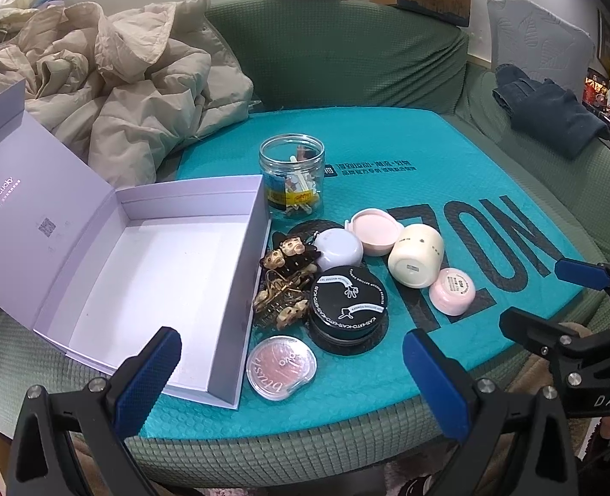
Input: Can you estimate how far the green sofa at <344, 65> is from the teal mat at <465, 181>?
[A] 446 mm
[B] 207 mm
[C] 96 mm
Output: [A]
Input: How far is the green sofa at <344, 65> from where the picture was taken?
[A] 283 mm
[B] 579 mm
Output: [B]
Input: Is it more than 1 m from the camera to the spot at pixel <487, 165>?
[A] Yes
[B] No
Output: [B]
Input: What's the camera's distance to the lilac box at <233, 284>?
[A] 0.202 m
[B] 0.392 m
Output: [A]
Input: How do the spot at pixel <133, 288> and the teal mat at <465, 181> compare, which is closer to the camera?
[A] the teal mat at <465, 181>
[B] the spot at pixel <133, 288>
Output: [B]
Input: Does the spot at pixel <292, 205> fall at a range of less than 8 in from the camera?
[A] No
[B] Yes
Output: [A]
